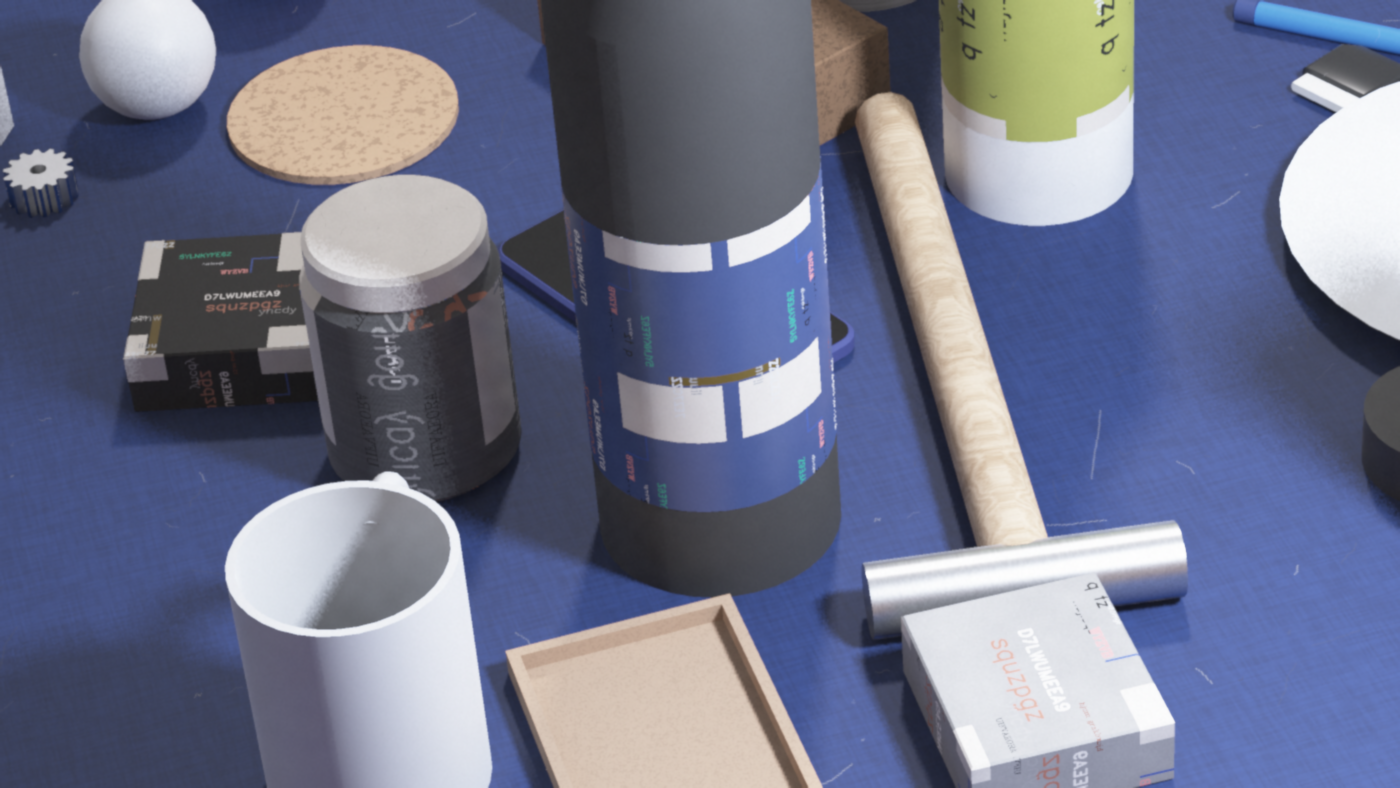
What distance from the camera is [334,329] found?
1.323 m

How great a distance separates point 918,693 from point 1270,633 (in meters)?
0.126

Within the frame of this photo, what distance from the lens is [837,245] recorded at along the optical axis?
147.8 cm

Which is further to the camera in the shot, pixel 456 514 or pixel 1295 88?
pixel 1295 88

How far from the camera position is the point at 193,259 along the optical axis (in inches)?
57.26

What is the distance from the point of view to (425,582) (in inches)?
48.95

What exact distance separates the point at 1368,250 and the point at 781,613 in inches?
11.54

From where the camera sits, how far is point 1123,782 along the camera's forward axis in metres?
1.228

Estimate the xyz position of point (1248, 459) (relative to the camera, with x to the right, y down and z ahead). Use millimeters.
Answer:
(200, 24, 1358)

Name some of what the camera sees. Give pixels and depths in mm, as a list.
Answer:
- box (219, 324): 1420 mm
- plug (1346, 76): 1530 mm

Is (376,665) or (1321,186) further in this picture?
(1321,186)

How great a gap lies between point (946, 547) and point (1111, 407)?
99mm

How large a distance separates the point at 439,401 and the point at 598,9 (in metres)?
0.209

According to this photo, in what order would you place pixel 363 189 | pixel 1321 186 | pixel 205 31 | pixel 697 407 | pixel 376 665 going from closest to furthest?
1. pixel 376 665
2. pixel 697 407
3. pixel 363 189
4. pixel 1321 186
5. pixel 205 31

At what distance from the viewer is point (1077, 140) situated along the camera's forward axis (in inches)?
57.34

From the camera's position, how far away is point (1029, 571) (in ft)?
4.208

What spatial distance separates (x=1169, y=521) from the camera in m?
1.298

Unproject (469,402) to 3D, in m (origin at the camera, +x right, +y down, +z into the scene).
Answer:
(-0.083, 0.003, 1.344)
